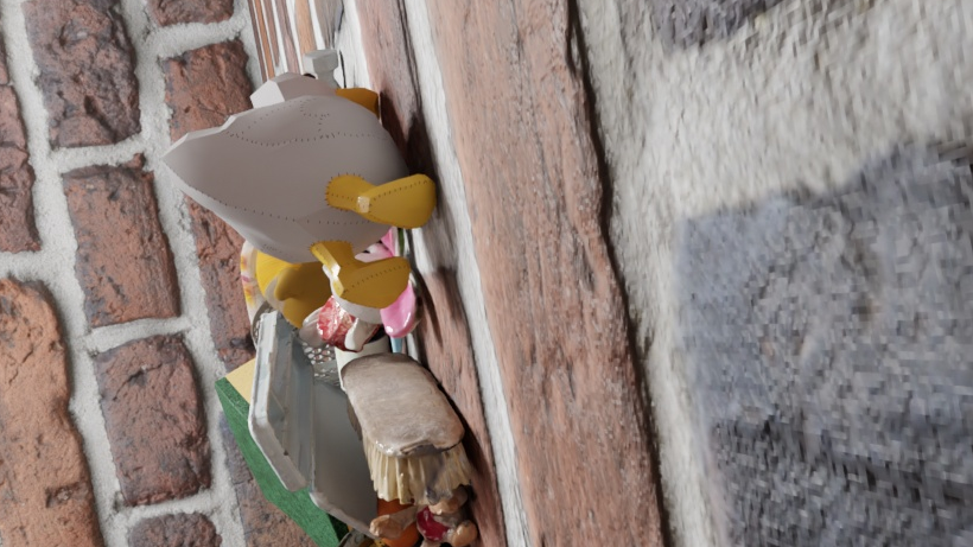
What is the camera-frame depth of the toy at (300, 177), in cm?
90.6
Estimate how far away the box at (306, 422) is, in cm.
105.6
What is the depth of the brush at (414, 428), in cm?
96.4
